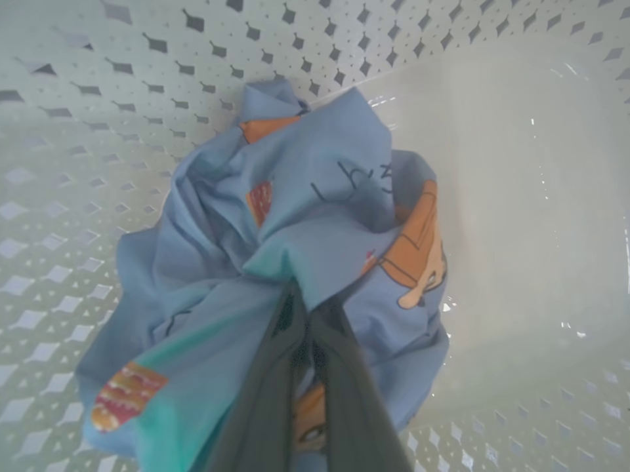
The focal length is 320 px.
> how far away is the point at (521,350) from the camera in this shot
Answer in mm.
160mm
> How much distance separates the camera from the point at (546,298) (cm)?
15.6cm
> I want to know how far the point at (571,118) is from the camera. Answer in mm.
138mm
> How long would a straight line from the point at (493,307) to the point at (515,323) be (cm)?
1.4cm
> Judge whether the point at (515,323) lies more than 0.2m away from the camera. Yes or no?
no
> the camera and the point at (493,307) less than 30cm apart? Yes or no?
yes
